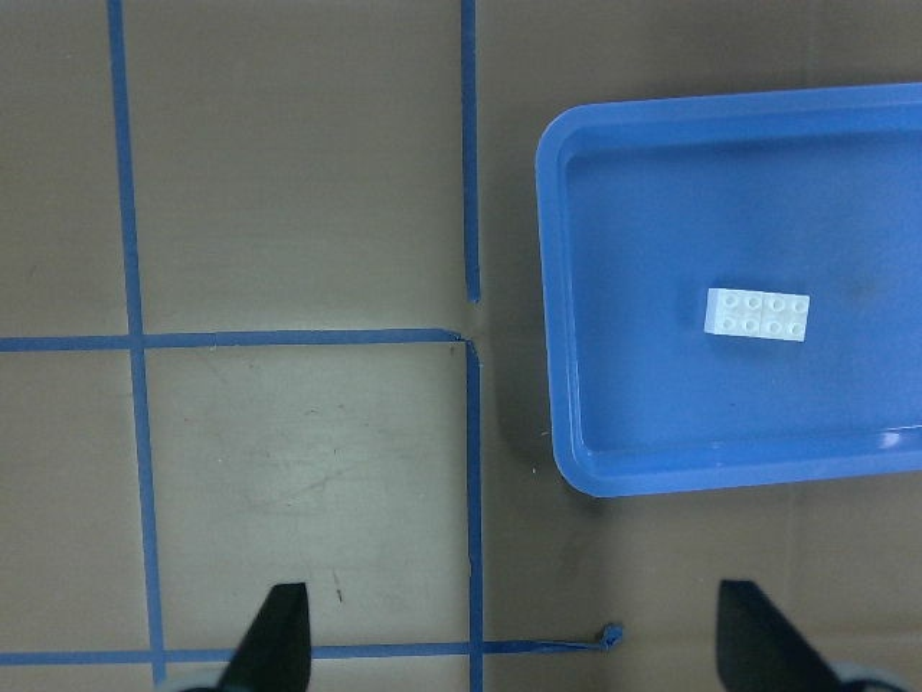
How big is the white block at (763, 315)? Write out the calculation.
Actual size ≈ 6.8 cm
Opposite edges: (707, 310), (806, 319)
Size in the image = √((806 − 707)² + (319 − 310)²) = 99 px
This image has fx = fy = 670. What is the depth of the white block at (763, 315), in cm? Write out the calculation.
Depth = focal length × actual size ÷ size in the image = 670 × 6.8 ÷ 99 = 46.0 cm
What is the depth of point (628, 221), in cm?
47.6
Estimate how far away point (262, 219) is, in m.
0.472
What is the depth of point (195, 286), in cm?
47.5
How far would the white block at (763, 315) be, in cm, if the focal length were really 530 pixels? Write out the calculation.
Depth = focal length × actual size ÷ size in the image = 530 × 6.8 ÷ 99 = 36.4 cm
